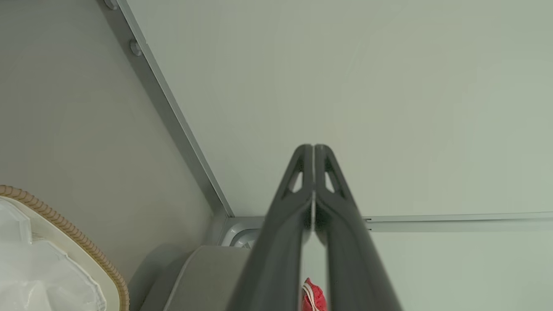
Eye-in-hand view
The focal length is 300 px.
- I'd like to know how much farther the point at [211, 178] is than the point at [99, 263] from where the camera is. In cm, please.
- 43.8 cm
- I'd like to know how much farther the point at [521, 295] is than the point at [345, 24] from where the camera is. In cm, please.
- 45.6 cm
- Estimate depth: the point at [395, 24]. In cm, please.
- 49.7 cm
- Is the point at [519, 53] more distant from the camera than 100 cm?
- no
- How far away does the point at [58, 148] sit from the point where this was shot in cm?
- 53.0 cm
